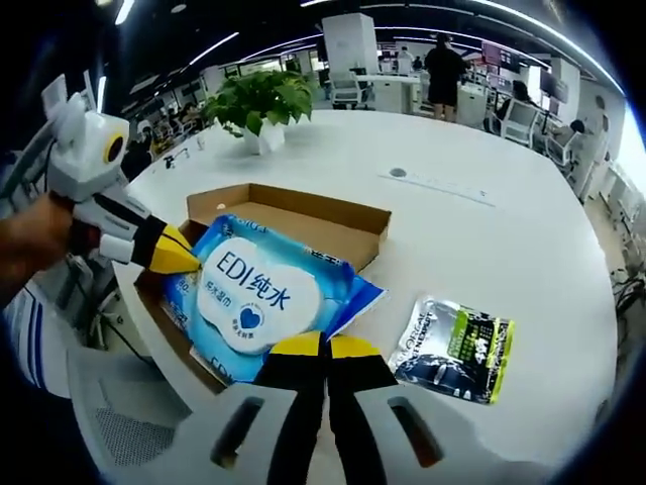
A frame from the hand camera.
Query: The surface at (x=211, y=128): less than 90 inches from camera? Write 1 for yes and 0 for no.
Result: 1
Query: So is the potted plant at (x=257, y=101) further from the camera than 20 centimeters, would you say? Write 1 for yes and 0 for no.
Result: 1
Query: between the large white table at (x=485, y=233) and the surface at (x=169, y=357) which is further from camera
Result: the large white table at (x=485, y=233)
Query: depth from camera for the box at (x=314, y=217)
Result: 37.1 centimeters
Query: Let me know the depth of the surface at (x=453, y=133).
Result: 63.5 centimeters
